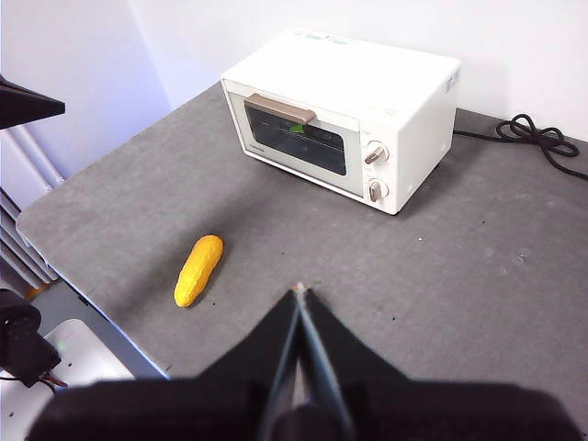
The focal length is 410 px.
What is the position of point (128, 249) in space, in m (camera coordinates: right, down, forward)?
(-0.318, 0.055, 0.762)

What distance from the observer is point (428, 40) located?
0.841 m

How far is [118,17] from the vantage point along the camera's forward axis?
146.1 centimetres

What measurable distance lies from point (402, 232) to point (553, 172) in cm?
30.0

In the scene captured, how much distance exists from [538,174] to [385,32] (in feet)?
1.395

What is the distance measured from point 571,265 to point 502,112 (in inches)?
14.62

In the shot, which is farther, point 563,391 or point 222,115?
point 222,115

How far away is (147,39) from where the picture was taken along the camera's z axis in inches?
59.49

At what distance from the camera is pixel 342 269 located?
2.188 feet

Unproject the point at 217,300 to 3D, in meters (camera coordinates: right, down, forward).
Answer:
(-0.134, 0.130, 0.659)

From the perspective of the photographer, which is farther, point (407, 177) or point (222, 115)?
point (222, 115)

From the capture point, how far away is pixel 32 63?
1328 millimetres

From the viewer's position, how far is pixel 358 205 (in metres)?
0.756

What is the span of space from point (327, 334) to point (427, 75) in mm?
624

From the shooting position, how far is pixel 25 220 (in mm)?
857

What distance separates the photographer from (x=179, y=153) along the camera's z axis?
938 millimetres

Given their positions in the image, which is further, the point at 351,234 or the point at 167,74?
the point at 167,74

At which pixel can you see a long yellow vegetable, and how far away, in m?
(199, 268), 0.663 m
